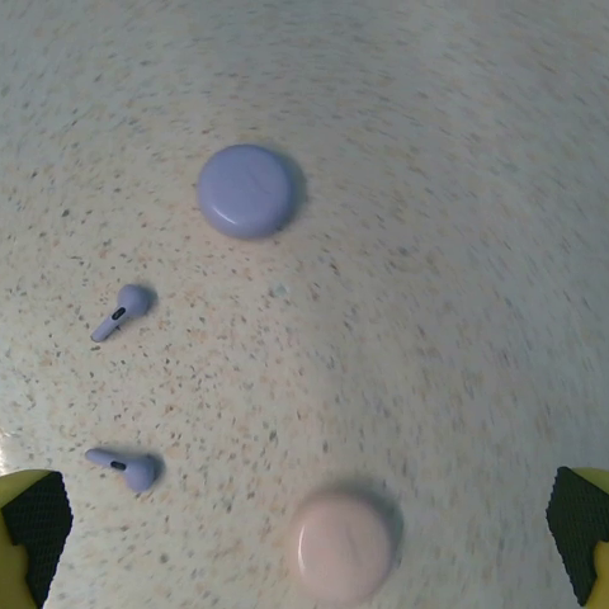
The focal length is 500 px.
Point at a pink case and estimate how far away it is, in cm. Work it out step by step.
Location: (343, 546)
Endpoints: (294, 549), (393, 549)
Apparent span = 393 - 294 = 99 px
Physical span ≈ 4.4 cm
Depth = focal length * physical span / apparent span = 500 * 4.4 / 99 = 22.2 cm
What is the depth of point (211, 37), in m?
0.28
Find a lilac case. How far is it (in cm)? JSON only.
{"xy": [249, 190], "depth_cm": 24.7}
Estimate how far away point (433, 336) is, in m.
0.26
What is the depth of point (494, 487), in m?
0.25
